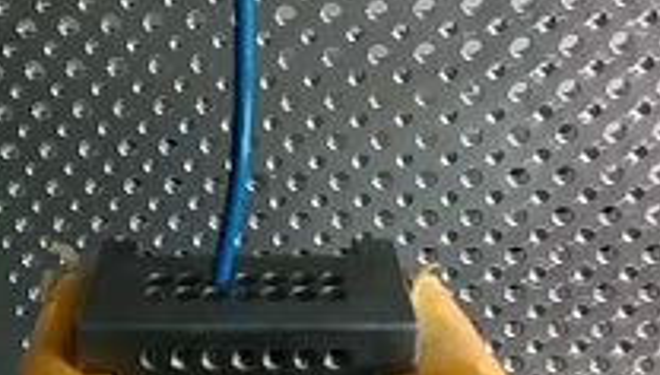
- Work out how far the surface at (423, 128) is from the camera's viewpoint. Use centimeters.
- The depth is 43.9 centimeters.
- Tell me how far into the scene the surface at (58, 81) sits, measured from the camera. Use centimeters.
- The surface at (58, 81) sits about 43.8 centimeters away.
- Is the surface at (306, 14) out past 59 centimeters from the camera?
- Nope
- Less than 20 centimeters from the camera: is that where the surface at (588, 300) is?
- Nope
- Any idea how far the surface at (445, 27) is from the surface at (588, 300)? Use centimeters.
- Best guess: 15.0 centimeters.
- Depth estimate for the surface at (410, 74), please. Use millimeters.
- It's 429 millimeters away.
